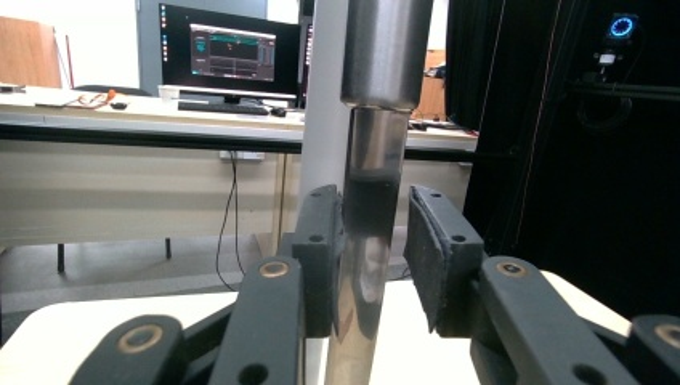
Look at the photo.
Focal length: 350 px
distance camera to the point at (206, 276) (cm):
155.6
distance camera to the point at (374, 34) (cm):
8.6
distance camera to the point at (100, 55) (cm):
349.7
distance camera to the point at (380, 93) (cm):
9.0
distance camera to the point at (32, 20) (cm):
323.1
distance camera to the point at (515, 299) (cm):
6.2
